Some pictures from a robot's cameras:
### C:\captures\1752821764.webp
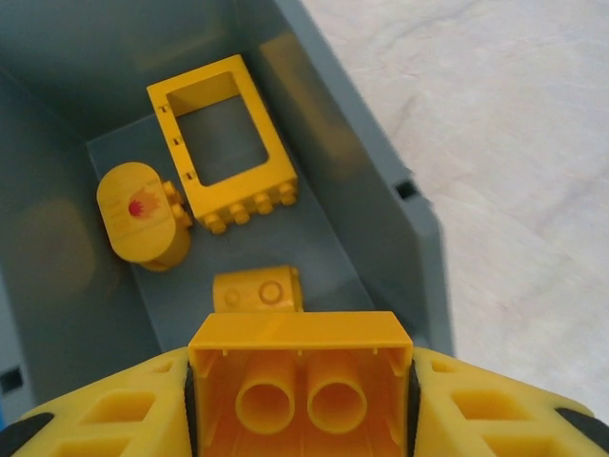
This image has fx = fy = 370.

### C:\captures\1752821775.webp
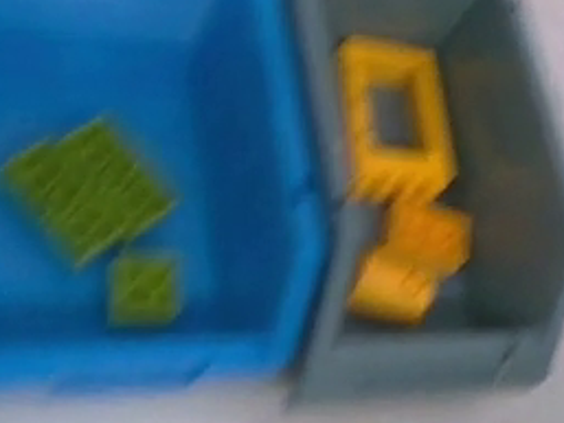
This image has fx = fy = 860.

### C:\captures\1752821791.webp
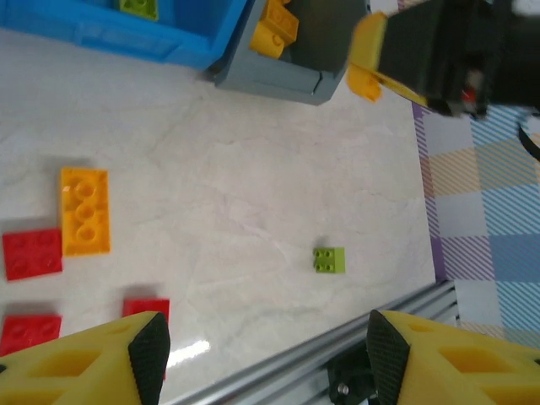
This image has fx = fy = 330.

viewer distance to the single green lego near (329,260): 404 mm
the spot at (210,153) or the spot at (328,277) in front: the spot at (210,153)
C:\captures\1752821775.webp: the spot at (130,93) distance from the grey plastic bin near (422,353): 228 mm
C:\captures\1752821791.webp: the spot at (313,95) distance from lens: 387 mm
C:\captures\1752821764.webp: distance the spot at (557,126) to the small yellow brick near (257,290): 242 mm
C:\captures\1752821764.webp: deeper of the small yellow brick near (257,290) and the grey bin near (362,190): the small yellow brick
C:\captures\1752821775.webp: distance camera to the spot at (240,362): 411 mm
